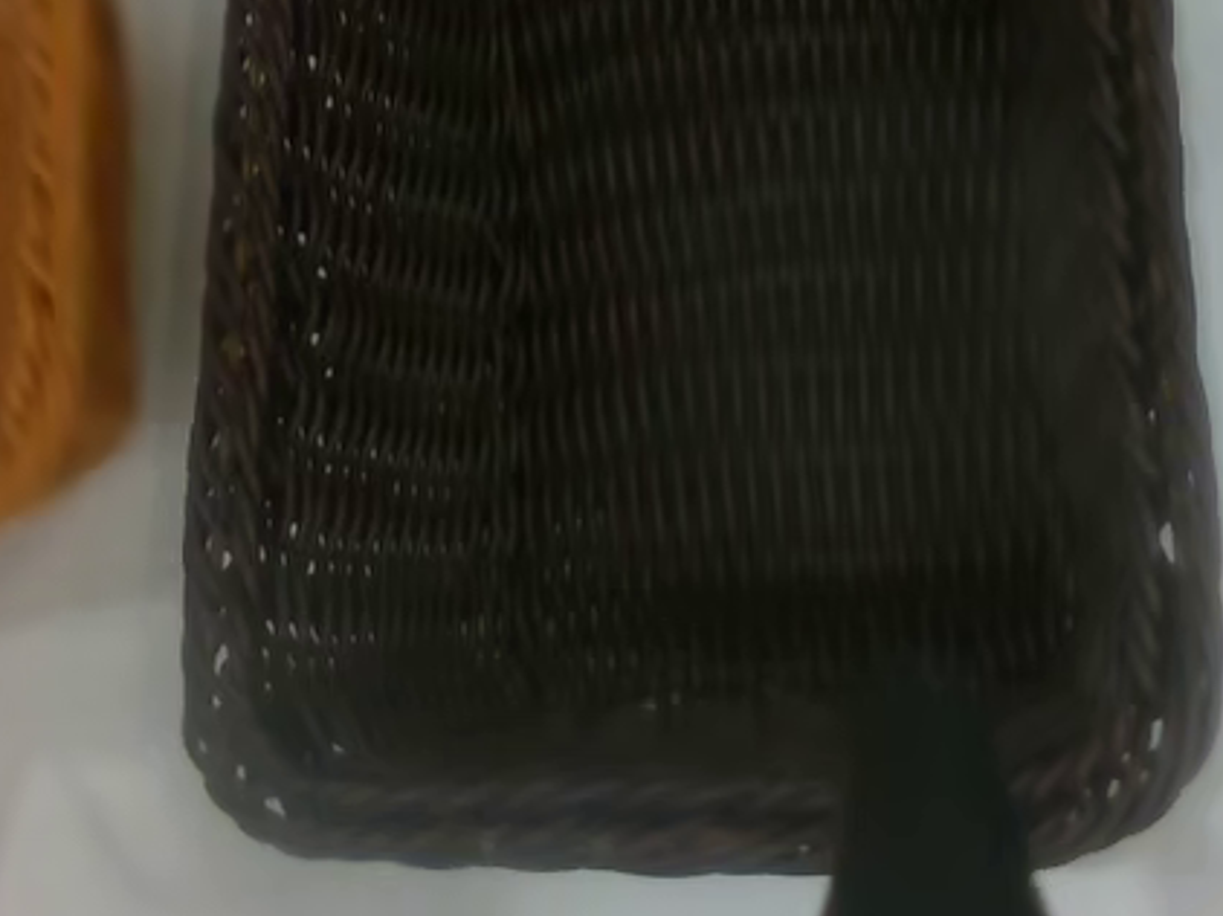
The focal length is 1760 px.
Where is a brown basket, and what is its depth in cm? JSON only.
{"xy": [699, 297], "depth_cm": 41.7}
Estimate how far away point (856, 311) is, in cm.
40.8
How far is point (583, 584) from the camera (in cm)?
40.6
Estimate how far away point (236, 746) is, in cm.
32.9
